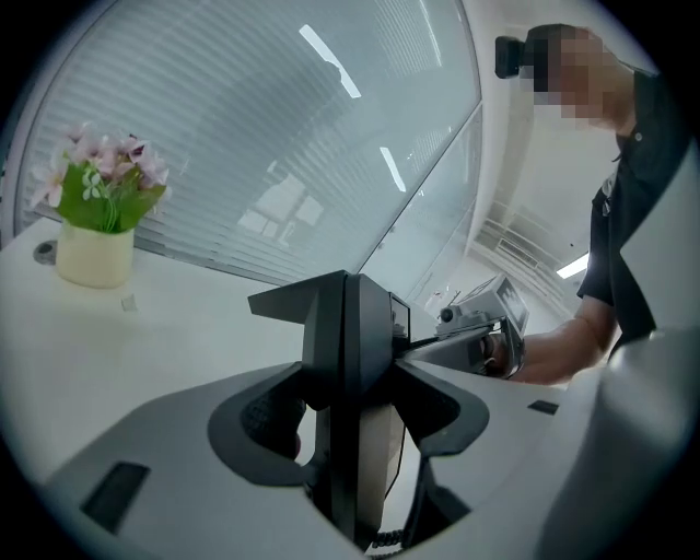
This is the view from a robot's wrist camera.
Compute the depth of point (448,194) in camera coordinates. (in m) Round it. Leave out the unit.
=> 1.03
Out of point (477,187) and point (476,278), which is closer in?
=> point (477,187)
Which is farther out, point (300,175) or point (396,225)?
=> point (396,225)
Is point (310,146) set back farther from the camera than point (466,213)?
=> no
